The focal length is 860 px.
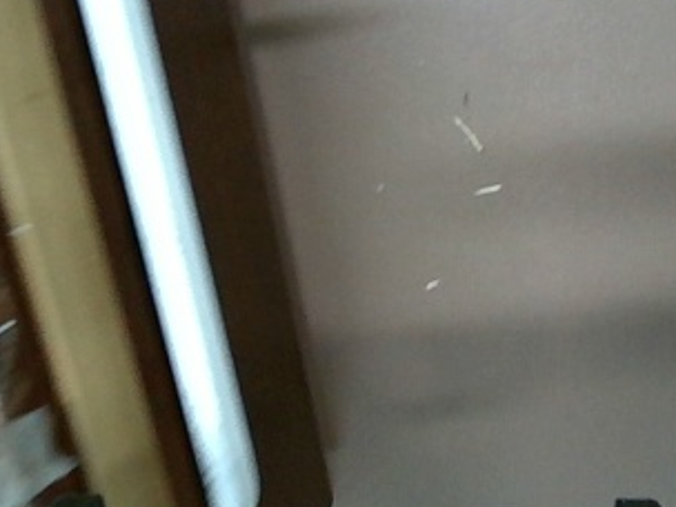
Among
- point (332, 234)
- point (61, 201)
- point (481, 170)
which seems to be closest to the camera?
point (61, 201)

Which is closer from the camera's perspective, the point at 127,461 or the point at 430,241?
the point at 127,461

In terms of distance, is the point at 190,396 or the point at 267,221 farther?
the point at 267,221

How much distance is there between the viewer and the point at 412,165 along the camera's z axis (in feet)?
1.14

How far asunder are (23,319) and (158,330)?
0.05 m

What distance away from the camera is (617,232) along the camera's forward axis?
1.097 ft

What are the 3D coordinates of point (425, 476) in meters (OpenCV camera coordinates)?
(0.040, 0.100, 0.394)

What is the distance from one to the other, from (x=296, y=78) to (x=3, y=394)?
0.624 ft

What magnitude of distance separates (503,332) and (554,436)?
0.05 m

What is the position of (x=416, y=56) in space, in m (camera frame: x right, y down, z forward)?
(0.031, -0.077, 0.331)

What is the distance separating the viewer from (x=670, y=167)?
1.051ft

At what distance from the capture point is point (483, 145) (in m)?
0.34

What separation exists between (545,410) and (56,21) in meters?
0.25

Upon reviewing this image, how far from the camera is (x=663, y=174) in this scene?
322 millimetres

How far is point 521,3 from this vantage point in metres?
0.31

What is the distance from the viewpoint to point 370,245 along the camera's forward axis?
36.3cm

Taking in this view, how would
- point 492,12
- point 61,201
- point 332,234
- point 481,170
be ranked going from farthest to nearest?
point 332,234, point 481,170, point 492,12, point 61,201

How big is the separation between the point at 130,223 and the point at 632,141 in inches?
7.52

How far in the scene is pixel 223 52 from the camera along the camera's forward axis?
0.33m

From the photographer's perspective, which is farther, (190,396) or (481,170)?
(481,170)

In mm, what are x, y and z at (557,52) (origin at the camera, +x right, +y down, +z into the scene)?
(83, -76, 317)

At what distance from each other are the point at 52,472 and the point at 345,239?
0.594 ft

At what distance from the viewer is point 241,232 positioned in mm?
326
